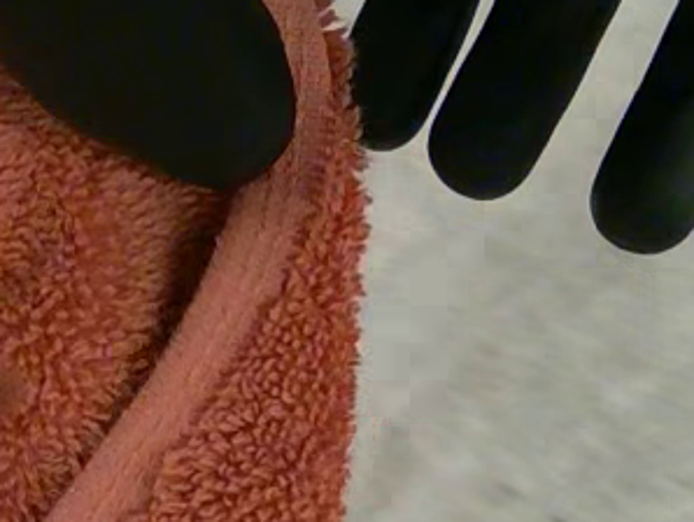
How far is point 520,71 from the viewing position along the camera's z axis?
134mm

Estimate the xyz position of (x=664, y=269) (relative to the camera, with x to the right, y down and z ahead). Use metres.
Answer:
(0.206, 0.005, 0.590)

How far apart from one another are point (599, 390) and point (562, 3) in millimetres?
494

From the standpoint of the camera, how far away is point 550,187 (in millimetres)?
635

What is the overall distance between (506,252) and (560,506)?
172mm

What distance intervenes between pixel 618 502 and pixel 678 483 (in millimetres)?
39

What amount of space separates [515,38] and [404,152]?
0.558m

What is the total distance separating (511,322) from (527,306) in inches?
0.62

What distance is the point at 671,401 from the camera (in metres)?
0.571

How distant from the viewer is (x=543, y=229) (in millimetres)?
631

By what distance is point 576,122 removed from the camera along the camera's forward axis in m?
0.636

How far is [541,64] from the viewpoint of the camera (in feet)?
0.439

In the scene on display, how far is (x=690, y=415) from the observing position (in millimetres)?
564

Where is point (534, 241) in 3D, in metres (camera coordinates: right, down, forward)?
(0.130, -0.014, 0.632)

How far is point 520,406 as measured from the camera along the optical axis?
612 mm

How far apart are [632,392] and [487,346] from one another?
101 millimetres

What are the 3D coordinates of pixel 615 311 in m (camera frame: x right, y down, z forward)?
(0.176, 0.032, 0.598)

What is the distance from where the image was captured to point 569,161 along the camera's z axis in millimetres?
632
